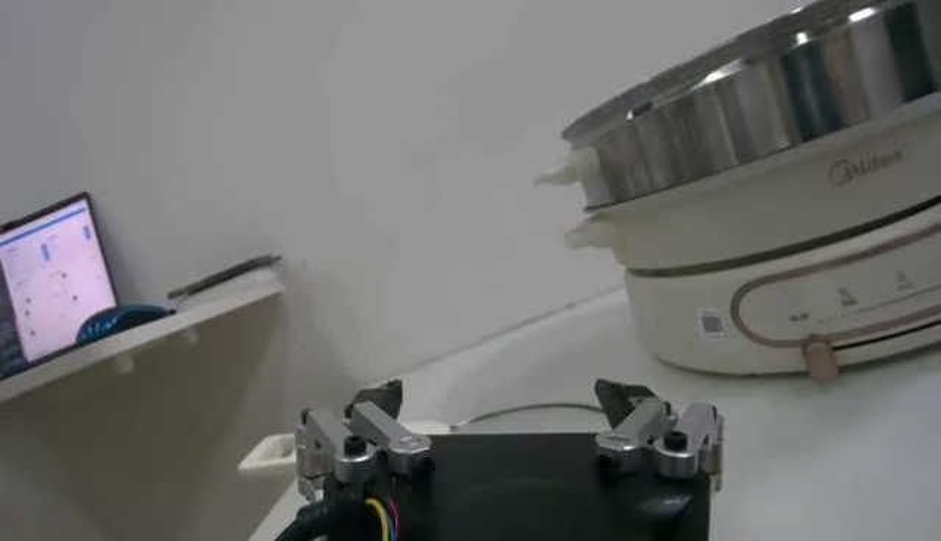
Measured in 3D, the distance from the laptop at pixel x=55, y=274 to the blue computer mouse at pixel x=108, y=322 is 39.8 centimeters.
